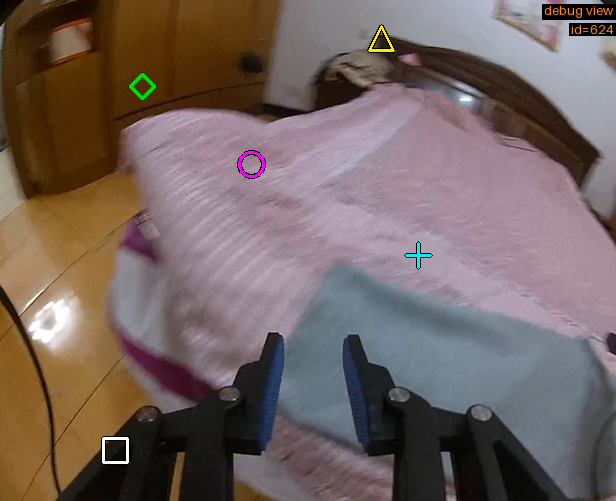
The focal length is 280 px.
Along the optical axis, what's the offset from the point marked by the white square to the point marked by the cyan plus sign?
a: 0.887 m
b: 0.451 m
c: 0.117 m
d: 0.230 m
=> d
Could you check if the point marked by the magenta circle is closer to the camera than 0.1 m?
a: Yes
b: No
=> b
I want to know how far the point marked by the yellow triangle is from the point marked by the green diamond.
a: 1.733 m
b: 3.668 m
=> a
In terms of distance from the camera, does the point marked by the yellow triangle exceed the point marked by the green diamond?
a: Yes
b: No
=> a
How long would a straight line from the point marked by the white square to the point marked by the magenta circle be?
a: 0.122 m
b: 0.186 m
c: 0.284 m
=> c
